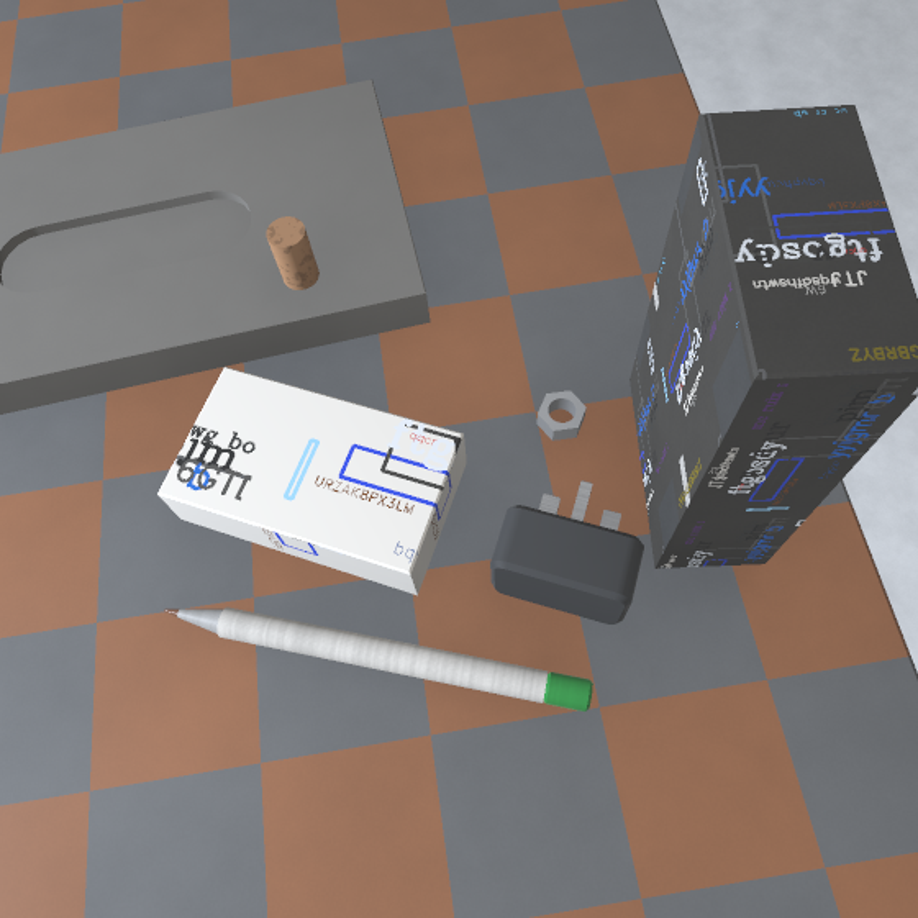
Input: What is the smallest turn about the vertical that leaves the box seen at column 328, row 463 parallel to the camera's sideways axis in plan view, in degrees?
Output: 19
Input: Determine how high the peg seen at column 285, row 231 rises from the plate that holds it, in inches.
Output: 1
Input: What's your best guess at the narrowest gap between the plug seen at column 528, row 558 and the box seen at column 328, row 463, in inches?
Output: 1
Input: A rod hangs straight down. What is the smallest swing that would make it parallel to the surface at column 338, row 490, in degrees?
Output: 90
